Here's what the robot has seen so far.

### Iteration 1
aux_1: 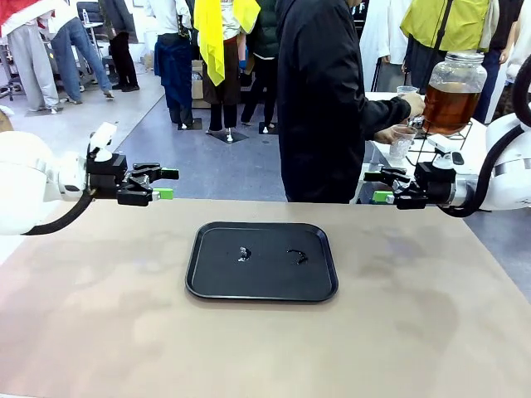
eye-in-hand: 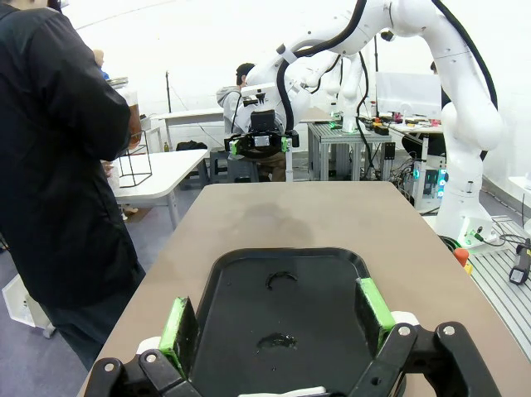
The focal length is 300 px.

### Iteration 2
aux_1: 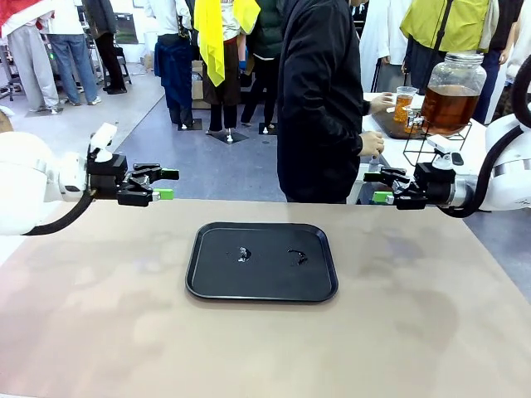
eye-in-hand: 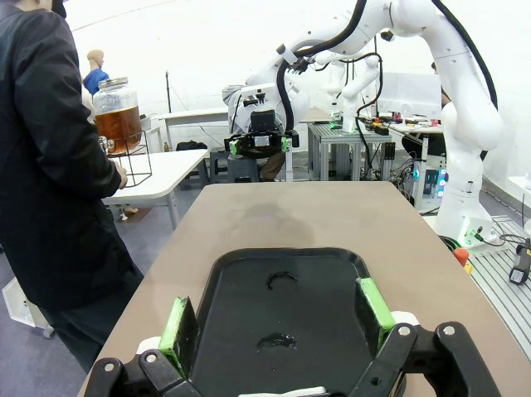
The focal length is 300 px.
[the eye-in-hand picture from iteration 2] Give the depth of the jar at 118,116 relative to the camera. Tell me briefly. Close to 85 cm.
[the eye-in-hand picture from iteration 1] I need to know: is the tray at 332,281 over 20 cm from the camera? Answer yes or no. yes
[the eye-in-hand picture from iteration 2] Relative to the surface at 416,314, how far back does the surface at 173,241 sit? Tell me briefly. 21 cm more distance.
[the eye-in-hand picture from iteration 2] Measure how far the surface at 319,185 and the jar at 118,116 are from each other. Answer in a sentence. My estimate is 68 cm.
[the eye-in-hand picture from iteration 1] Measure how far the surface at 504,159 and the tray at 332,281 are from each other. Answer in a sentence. I get 345 cm.
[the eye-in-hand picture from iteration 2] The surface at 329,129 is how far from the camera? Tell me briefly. 254 cm or so.
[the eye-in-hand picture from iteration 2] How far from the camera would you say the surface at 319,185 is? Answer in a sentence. It's 89 cm away.
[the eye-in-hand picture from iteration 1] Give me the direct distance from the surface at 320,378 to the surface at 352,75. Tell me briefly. Looks like 234 cm.
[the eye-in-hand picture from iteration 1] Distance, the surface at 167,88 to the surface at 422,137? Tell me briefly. 327 cm or so.
